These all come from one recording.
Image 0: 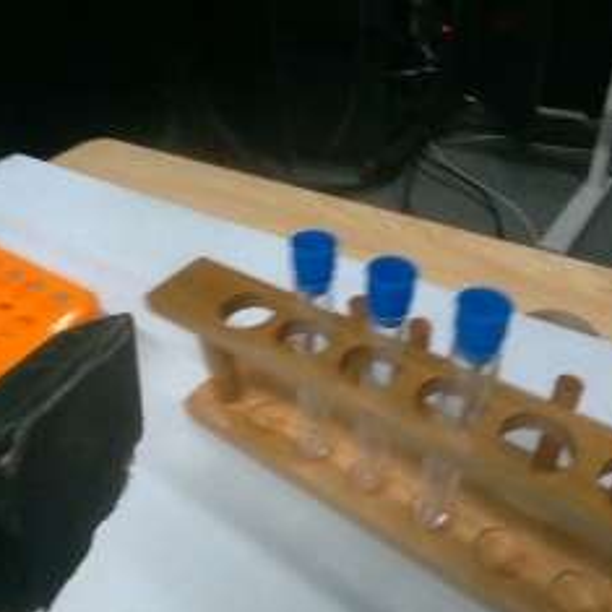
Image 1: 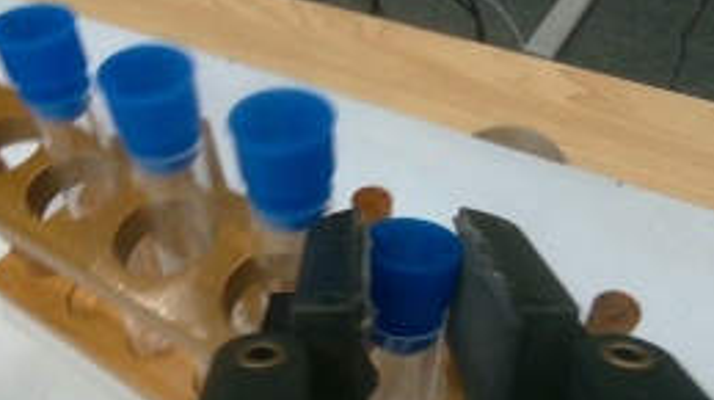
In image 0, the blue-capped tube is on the right.
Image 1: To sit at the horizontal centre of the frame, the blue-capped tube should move right.
